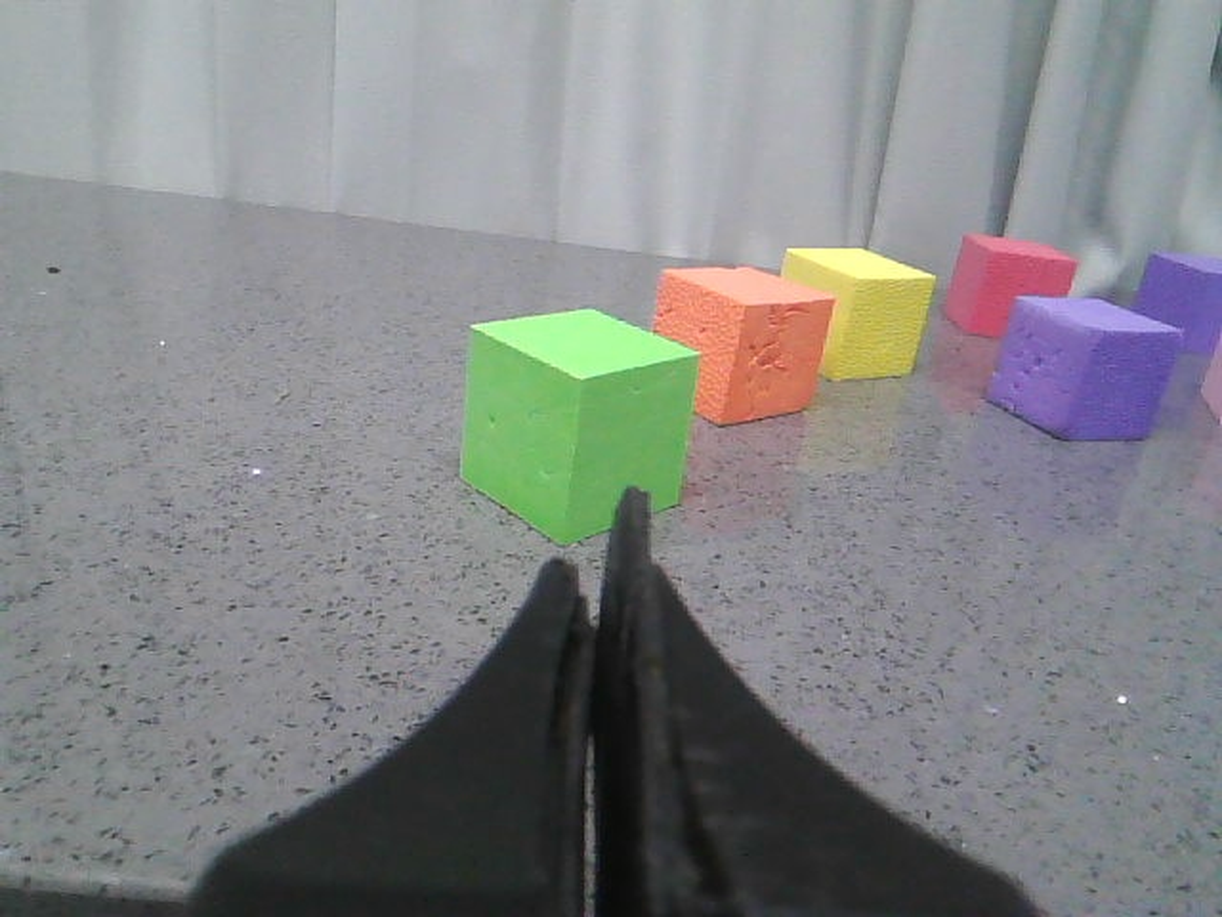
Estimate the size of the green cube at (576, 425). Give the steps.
Actual size ≈ 8.1 cm
Edge pixels: (465, 413), (686, 438)
Size in the image = √((686 − 465)² + (438 − 413)²) = 222 px
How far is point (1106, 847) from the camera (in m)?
0.223
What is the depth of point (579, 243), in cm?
78.0
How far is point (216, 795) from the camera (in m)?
0.205
